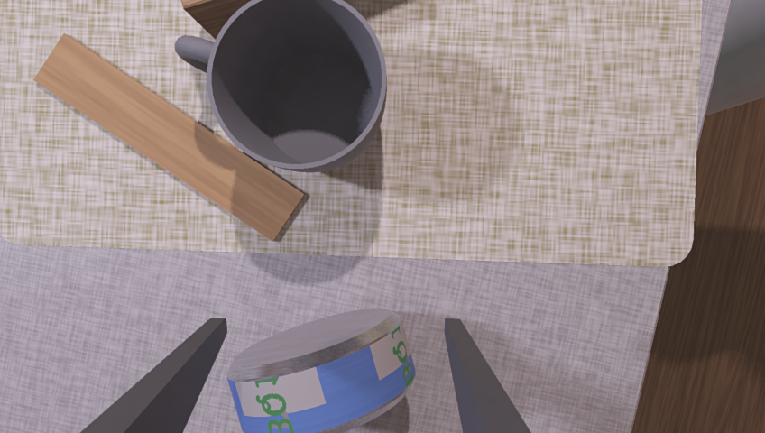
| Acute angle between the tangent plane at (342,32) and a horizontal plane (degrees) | 85 |
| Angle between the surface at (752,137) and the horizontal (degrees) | 90 |
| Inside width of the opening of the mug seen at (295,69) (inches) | 3 |
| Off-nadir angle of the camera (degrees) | 2 |
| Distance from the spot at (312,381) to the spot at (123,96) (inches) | 8 |
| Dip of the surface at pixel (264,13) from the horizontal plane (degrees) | 89 |
